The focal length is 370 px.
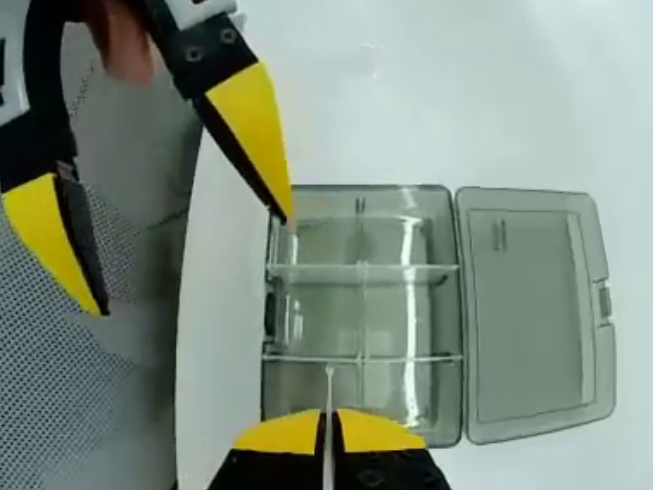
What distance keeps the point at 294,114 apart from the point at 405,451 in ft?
0.940

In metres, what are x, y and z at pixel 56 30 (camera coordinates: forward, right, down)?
(0.087, -0.097, -0.079)

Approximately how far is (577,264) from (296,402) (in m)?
0.226

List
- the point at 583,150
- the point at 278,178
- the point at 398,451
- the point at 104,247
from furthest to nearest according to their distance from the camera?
1. the point at 583,150
2. the point at 104,247
3. the point at 278,178
4. the point at 398,451

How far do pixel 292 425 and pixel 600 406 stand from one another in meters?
0.225

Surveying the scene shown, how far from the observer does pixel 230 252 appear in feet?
0.895

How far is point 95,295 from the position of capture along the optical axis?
0.098m

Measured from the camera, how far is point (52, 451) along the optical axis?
174mm

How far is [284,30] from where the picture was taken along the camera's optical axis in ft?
1.134

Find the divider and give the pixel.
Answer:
(329, 390)

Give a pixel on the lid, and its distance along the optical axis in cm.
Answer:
(532, 313), 21.6 cm

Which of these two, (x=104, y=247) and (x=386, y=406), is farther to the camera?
(x=104, y=247)

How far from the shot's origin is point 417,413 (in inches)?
8.90

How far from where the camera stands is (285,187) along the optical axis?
112mm

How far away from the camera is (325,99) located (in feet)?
1.017

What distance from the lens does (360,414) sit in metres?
0.100

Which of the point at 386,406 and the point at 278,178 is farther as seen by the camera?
the point at 386,406

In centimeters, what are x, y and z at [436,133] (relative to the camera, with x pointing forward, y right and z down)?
(29.2, 9.4, -9.5)

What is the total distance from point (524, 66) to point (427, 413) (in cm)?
34.7
